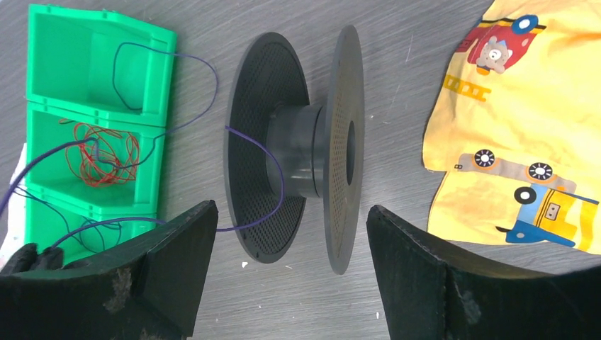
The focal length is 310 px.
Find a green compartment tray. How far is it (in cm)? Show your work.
Pixel: (78, 37)
Edge pixels: (29, 55), (171, 73)
Apparent size = sqrt((171 - 29)^2 + (73 - 55)^2) = 143 px
Actual size ≈ 18.6 cm
Depth = focal length * actual size / apparent size = 310 * 18.6 / 143 = 40.3 cm
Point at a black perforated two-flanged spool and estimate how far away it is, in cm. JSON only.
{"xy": [310, 134], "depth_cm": 23.4}
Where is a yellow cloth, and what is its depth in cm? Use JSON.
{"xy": [512, 139], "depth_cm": 28.8}
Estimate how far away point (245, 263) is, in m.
0.424
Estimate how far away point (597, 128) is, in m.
0.254
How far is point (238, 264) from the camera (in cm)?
42.8
